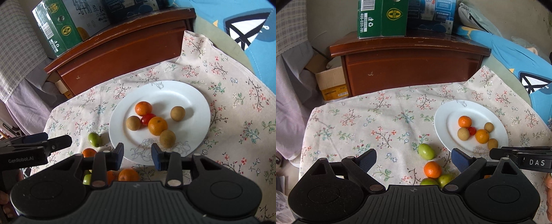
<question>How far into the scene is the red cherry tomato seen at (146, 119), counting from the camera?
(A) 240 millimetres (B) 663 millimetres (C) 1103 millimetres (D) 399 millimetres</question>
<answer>(A) 240 millimetres</answer>
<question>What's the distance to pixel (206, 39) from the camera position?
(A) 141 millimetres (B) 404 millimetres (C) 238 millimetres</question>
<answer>(C) 238 millimetres</answer>
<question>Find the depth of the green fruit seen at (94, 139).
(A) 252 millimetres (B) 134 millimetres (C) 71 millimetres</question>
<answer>(A) 252 millimetres</answer>
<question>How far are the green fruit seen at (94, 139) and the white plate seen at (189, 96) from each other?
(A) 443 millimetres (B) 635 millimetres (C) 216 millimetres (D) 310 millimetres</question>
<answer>(C) 216 millimetres</answer>
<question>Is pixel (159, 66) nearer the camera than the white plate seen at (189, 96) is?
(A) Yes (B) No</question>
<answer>(B) No</answer>
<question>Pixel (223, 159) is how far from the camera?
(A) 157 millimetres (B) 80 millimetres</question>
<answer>(A) 157 millimetres</answer>
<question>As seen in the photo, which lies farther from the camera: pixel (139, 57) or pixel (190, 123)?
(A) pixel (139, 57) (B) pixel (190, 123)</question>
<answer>(A) pixel (139, 57)</answer>
